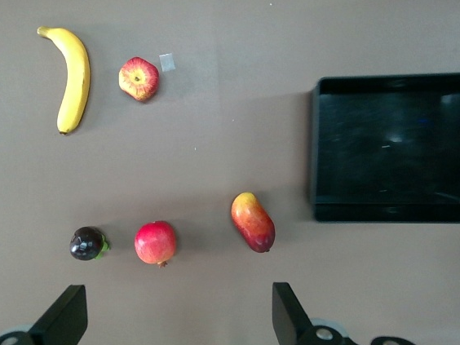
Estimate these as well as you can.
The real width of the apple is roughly 6.8 cm.
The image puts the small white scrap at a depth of 58.1 cm.
